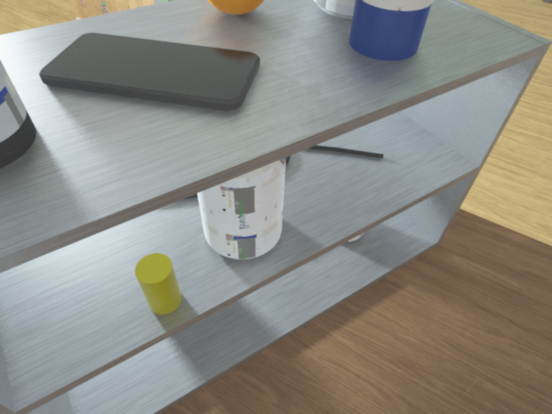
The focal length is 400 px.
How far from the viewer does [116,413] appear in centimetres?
41.5

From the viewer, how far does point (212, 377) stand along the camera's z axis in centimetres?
44.2

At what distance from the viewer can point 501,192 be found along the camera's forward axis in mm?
1561

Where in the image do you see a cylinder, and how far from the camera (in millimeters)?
(159, 283), 298 millimeters

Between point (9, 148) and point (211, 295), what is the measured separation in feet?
0.614

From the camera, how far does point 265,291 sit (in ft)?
1.691

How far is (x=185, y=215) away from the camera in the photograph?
405 millimetres

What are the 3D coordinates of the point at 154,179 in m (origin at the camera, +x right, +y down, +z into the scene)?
(-0.070, -0.016, 0.229)

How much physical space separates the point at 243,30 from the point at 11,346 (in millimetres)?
326

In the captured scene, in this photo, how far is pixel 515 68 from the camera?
0.386 meters

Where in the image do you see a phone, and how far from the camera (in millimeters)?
(154, 70), 293 millimeters

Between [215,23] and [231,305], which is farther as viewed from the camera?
[231,305]

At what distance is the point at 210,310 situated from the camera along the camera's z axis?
1.113ft

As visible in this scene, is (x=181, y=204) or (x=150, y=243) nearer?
(x=150, y=243)

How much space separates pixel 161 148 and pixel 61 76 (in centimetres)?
10.6

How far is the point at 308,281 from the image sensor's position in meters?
0.527

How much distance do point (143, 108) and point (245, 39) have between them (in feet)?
0.410

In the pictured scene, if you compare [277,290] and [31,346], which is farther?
[277,290]

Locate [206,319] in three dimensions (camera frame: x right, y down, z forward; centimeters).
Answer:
(-8.5, 13.8, 48.8)
